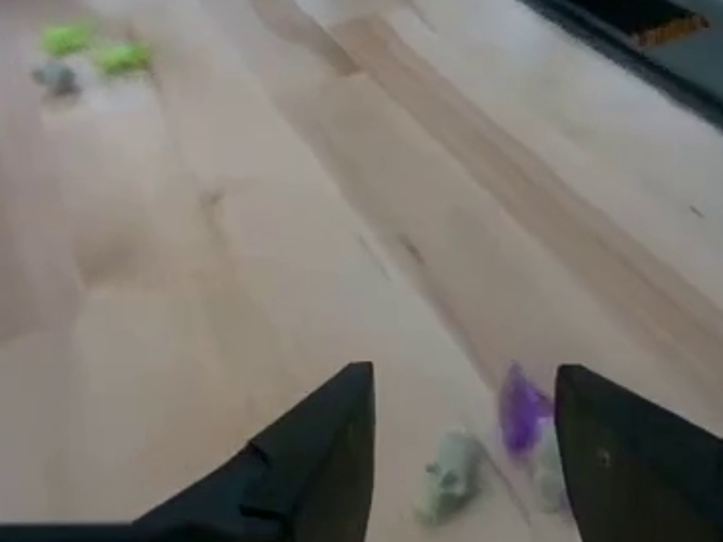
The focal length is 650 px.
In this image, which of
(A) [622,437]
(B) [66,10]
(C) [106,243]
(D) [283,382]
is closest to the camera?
(A) [622,437]

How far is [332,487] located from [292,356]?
0.112 m

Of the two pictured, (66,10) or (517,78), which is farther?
(66,10)

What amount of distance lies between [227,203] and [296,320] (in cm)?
6.2

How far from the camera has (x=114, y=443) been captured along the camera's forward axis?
0.553ft

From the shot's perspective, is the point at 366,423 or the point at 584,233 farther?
the point at 584,233

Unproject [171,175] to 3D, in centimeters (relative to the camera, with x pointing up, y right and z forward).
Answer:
(3.5, -7.0, 24.4)

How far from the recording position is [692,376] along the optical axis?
0.165 m

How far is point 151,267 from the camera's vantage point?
0.212m

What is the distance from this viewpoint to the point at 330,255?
0.683 ft

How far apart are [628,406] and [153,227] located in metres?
0.179

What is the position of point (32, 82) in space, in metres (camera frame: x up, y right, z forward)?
(0.085, -0.147, 0.300)

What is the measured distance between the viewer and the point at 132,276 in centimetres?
21.0

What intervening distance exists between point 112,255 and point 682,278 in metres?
0.181

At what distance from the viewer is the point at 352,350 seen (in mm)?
182

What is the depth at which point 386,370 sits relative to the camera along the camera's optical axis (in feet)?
0.577

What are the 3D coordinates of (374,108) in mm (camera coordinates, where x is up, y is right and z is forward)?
(67, 6, 264)

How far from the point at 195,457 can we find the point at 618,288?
128mm

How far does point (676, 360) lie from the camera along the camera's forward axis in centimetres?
16.9

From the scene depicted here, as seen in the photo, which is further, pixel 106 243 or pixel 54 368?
pixel 106 243

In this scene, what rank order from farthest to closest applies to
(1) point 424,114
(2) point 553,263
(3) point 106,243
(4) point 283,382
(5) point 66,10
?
(5) point 66,10 → (1) point 424,114 → (3) point 106,243 → (2) point 553,263 → (4) point 283,382

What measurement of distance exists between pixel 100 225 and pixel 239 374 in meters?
0.086

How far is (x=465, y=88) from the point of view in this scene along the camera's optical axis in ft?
0.885
